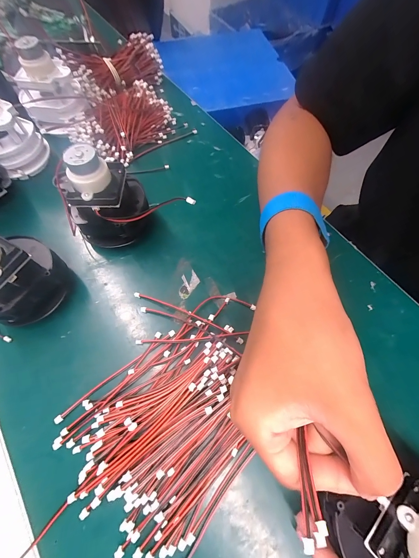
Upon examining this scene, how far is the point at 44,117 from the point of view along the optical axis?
28.5cm

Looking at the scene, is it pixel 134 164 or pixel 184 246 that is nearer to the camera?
pixel 184 246

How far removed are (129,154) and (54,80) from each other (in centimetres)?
10.5

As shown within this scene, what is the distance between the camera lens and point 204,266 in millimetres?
238

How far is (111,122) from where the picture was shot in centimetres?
29.3

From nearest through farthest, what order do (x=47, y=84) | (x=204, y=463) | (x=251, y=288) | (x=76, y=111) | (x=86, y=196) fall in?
1. (x=204, y=463)
2. (x=86, y=196)
3. (x=251, y=288)
4. (x=47, y=84)
5. (x=76, y=111)

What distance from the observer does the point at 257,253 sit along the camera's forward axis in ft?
0.805

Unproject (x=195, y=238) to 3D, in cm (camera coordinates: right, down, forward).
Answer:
(-1.5, -4.2, 25.0)

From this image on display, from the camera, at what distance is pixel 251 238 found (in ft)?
0.825

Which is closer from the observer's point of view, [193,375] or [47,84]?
[193,375]

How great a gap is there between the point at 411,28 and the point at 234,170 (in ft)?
0.568

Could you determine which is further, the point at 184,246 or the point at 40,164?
the point at 40,164

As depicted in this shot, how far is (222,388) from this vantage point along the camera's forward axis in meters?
0.182

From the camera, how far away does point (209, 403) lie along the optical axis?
0.593 ft

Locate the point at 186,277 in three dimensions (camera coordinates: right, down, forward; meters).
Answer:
(-0.022, -0.001, 0.234)

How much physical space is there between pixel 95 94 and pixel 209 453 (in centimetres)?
41.8

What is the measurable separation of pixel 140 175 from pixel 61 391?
0.769ft

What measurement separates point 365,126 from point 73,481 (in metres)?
0.368

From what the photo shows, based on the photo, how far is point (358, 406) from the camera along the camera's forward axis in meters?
0.110

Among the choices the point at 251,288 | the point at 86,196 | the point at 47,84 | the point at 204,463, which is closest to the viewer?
the point at 204,463

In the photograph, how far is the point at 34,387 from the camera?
0.643 feet

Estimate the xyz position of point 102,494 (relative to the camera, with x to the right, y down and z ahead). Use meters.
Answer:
(-0.071, 0.143, 0.160)

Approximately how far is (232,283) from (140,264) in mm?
92
